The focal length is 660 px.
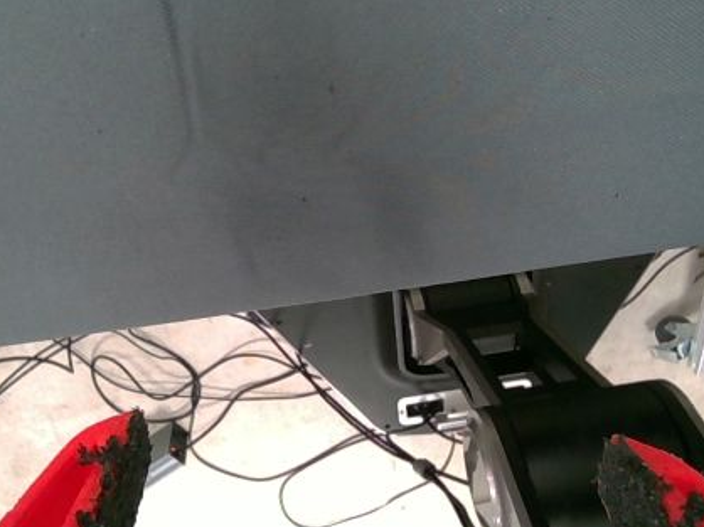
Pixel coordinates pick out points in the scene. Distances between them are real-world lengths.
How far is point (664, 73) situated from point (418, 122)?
8.3cm

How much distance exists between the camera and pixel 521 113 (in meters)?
0.23

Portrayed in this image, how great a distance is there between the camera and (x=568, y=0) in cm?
20.9

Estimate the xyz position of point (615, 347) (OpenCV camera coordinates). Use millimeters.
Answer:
(575, 185, 1456)

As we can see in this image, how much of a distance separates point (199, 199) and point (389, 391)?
83.6 cm

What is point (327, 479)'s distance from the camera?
1568 mm

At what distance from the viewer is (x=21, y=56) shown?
0.19 m

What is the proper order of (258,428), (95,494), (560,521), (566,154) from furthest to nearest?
1. (258,428)
2. (560,521)
3. (566,154)
4. (95,494)

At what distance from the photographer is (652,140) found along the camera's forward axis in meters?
0.24

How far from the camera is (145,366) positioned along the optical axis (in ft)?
4.39

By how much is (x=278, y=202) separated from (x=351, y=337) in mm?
749

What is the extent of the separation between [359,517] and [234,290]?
1.55 m

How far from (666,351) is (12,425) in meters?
1.41

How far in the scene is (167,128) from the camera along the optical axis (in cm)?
21.1

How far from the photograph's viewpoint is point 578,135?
0.23m

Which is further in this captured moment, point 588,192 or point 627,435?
point 627,435

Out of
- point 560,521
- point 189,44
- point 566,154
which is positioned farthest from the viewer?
point 560,521

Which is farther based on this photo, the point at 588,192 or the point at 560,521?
the point at 560,521

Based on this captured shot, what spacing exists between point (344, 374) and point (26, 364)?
70.2 cm

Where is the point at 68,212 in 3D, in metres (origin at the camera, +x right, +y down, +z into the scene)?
(-0.098, -0.017, 0.220)

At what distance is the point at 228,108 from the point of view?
0.691 ft

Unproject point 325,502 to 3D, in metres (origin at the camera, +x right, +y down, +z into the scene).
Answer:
(-0.066, 0.597, 1.609)
